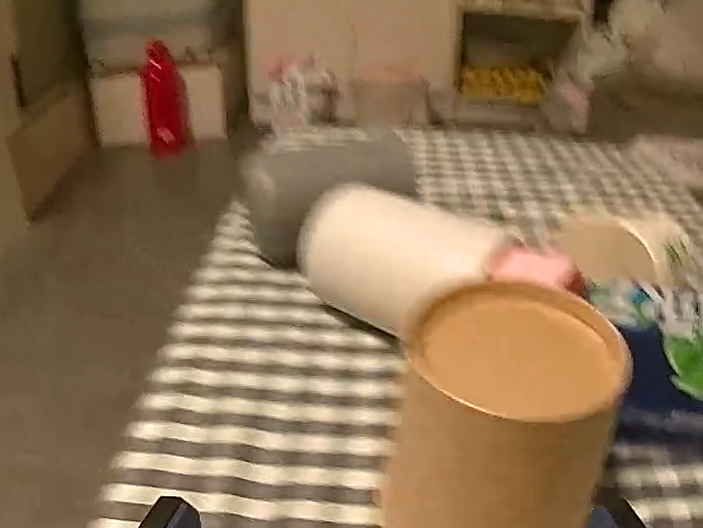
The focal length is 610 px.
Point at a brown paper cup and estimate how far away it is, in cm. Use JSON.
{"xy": [515, 376], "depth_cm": 18.7}
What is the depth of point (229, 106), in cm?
190.9
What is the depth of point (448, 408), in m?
0.174
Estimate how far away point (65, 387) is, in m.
0.987
